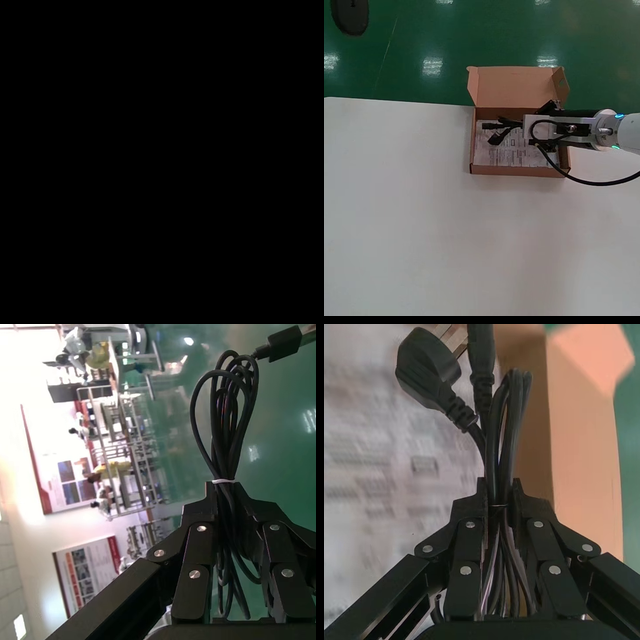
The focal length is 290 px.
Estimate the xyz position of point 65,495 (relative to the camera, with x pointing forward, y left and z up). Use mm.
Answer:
(5589, 1659, -250)

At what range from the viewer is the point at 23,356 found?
5.57 metres

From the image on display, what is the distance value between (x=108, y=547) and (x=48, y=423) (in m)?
2.51

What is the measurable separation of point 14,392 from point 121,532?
3.15 metres

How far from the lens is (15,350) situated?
5.56 metres

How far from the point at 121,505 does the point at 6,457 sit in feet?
8.22

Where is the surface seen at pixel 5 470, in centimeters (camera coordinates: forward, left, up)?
(564.8, 269.3, 20.5)

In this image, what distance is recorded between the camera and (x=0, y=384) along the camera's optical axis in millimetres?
5592

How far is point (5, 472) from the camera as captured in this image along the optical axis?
5.65 metres

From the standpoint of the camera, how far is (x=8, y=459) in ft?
18.52

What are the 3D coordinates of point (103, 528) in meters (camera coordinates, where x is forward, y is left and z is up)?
(5.613, 0.992, -0.862)

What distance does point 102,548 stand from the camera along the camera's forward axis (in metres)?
5.45

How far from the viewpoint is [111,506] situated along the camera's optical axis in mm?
4560

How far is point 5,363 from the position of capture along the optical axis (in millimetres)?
5569

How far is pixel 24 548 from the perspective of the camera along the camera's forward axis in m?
5.64
